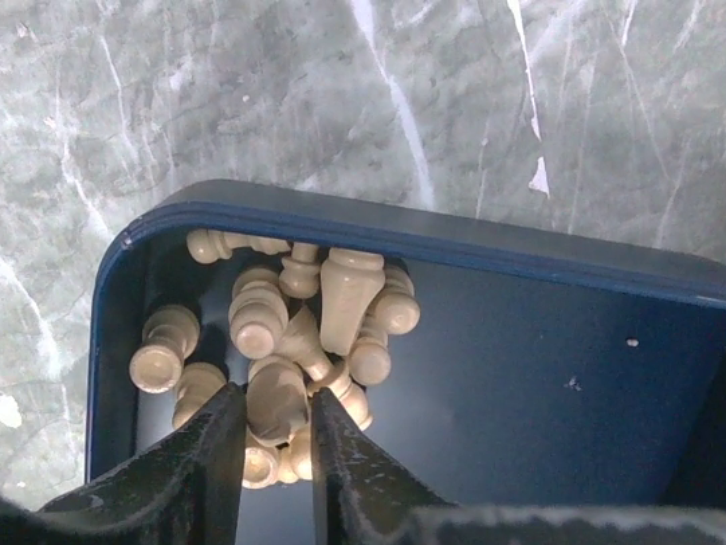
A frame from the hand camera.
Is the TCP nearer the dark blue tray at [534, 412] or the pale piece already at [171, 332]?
pale piece already
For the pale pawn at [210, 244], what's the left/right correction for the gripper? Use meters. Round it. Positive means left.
0.02
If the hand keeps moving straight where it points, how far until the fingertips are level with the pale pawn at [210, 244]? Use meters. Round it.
0.03
